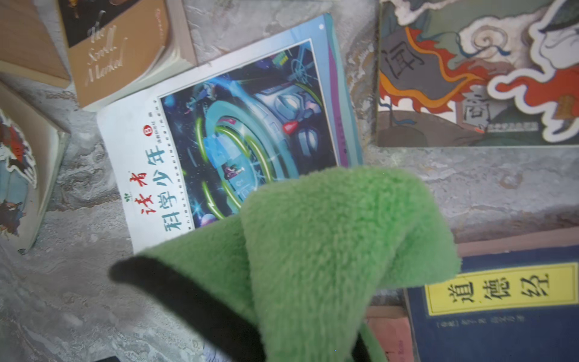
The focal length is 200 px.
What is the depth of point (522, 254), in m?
0.138
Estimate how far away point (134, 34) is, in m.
0.201
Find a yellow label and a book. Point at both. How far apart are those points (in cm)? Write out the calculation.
Yellow label: at (449, 297), depth ≈ 15.3 cm
Book: at (129, 44), depth ≈ 20.3 cm
Offset across the image ≈ 35.0 cm
Depth offset = 20.3 - 15.3 = 5.0 cm
Total distance = √(offset across the image² + depth offset²) = √(35.0² + 5.0²) = 35.4 cm
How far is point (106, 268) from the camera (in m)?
0.247
